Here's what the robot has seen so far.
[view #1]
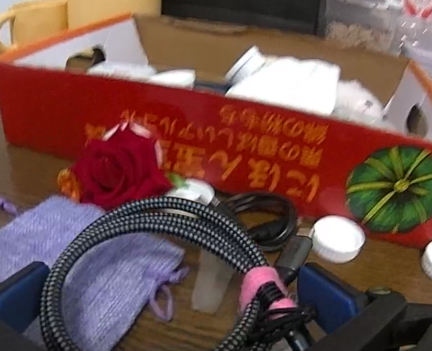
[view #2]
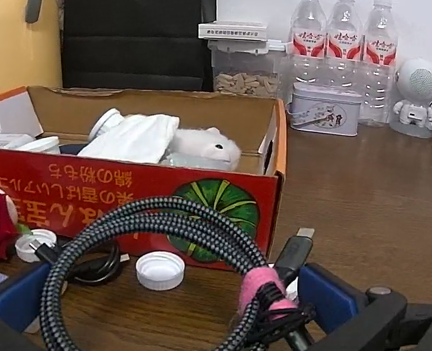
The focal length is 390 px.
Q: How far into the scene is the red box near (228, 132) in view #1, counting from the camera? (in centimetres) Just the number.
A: 22.1
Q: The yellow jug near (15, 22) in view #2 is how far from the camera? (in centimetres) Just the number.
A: 48.1
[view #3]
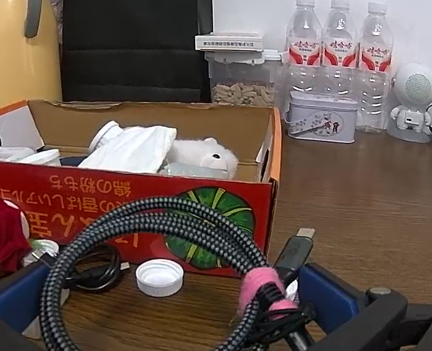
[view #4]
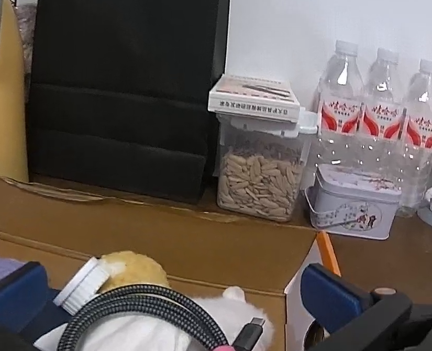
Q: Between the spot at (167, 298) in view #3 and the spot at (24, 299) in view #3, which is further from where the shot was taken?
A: spot at (167, 298) in view #3
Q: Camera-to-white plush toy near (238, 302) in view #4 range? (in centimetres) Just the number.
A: 24.7
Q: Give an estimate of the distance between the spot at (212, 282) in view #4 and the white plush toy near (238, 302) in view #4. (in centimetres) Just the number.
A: 9.2
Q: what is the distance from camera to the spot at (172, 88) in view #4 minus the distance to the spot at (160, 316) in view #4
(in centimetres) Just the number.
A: 25.7
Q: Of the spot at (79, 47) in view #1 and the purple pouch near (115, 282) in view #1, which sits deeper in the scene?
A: spot at (79, 47) in view #1
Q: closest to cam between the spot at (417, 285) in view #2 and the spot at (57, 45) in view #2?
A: spot at (417, 285) in view #2
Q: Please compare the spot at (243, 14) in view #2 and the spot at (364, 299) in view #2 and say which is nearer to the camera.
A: spot at (364, 299) in view #2
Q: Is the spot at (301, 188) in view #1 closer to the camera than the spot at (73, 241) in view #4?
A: yes
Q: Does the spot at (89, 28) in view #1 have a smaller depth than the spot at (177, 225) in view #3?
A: no
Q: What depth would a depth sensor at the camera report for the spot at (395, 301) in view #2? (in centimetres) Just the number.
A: 8.4
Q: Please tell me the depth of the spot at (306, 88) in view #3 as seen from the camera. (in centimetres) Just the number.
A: 64.2
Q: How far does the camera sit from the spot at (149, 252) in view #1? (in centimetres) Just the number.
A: 19.0
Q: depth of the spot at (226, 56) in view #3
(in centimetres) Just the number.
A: 55.9
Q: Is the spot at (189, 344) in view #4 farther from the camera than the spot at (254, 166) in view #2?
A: no
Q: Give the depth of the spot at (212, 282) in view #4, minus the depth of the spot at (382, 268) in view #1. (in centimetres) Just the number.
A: 13.0
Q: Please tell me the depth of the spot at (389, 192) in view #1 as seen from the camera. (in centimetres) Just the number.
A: 20.9
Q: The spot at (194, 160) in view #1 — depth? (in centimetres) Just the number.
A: 23.9
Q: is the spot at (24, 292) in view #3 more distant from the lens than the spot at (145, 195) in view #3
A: no
